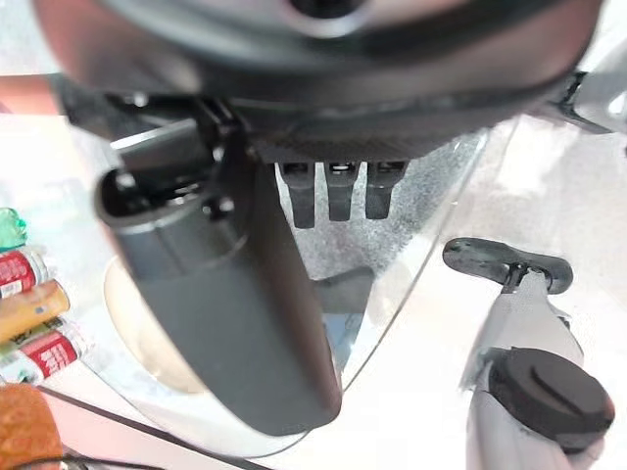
Question: Determine whether the surface at (x=230, y=289) is located at a distance greater than 4.3cm from the camera.
Answer: yes

Question: Determine whether the surface at (x=247, y=370) is located at a distance greater than 20cm from the camera.
Answer: no

Question: Determine whether the surface at (x=28, y=235) is located at a distance greater than 20cm from the camera.
Answer: yes

Question: Determine whether the surface at (x=307, y=145) is located at a distance greater than 8.3cm from the camera.
Answer: no

Question: Determine whether the surface at (x=84, y=320) is located at a distance greater than 18cm from the camera.
Answer: yes

Question: Determine whether the surface at (x=391, y=168) is located at a distance greater than 6cm from the camera.
Answer: yes

Question: From the camera, how far is the surface at (x=308, y=74)?
Answer: 4.2cm

Question: If I drew a straight line from the surface at (x=391, y=168) to the surface at (x=247, y=370), how long would it be?
Answer: 9.5cm

